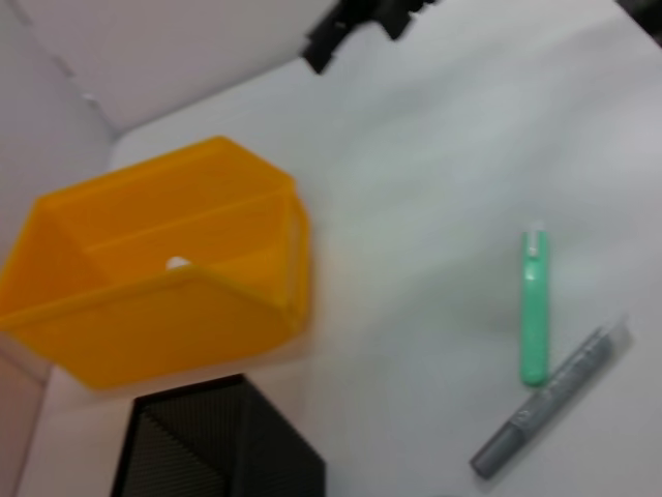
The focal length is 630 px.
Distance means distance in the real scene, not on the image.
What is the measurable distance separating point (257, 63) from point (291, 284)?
450 millimetres

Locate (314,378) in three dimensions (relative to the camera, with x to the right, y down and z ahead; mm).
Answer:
(-6, 93, 458)

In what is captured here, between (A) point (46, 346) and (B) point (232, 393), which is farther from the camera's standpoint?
(A) point (46, 346)

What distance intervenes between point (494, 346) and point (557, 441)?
2.95 inches

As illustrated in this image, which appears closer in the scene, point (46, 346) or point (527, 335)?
point (527, 335)

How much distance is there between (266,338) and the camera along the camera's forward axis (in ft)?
1.550

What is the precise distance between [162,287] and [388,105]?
338 mm

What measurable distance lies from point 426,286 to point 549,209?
4.26 inches

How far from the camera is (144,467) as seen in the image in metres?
0.341

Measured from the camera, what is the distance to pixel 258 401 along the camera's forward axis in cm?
32.5

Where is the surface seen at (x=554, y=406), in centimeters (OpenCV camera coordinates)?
(13.1, 8.8, 36.1)

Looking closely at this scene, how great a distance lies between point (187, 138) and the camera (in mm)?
781

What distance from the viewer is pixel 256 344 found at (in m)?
0.480

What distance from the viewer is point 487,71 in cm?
61.9

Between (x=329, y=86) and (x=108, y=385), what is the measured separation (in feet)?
1.324

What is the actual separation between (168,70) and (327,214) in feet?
1.179

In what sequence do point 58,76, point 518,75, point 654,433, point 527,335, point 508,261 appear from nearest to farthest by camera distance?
point 654,433, point 527,335, point 508,261, point 518,75, point 58,76

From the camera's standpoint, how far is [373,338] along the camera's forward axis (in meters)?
0.461

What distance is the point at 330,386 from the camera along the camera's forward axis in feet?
1.468

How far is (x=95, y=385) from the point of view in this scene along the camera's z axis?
0.532m

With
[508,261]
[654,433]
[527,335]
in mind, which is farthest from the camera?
[508,261]

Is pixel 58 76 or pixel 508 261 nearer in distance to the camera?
pixel 508 261

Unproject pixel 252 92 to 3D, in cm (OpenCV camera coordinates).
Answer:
(-8.9, -19.8, 79.1)
